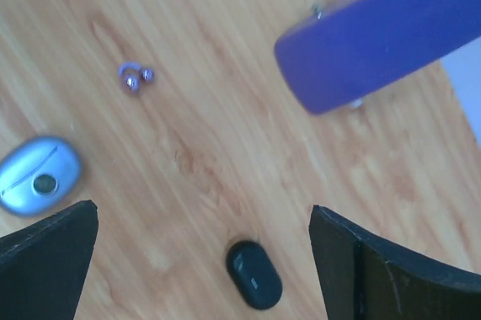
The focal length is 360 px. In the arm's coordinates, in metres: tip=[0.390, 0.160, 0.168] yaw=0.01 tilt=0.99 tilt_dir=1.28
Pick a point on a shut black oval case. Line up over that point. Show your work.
Shut black oval case: pixel (253, 274)
Spot straight below the gripper: (133, 199)
Error right in the image ≈ 0.099 m
Error up in the image ≈ -0.066 m
Image right, in the arm's axes = (cos(yaw), sin(yaw)) = (cos(0.01), sin(0.01)) = (1.000, 0.010)
Image up, in the arm's axes = (-sin(yaw), cos(yaw)) = (-0.010, 1.000)
Move = error right × image right + error up × image up = 0.099 × (1.000, 0.010) + (-0.066) × (-0.010, 1.000) = (0.100, -0.065) m
Target = tip + move = (0.390, 0.160) + (0.100, -0.065) = (0.490, 0.095) m
Distance to move = √(0.100² + (-0.065)²) = 0.119 m
Lined up before the move (within 0.02 m)? 0.119 ≥ 0.02, so no
